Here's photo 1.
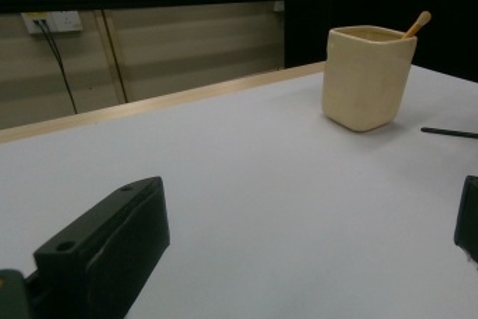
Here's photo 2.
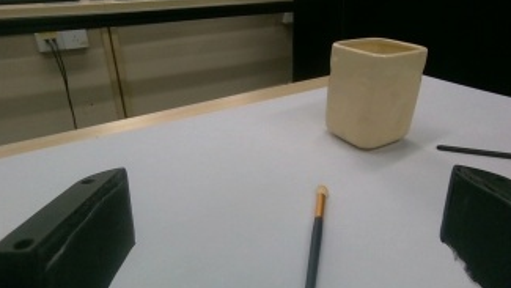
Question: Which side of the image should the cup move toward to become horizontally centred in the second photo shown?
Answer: left

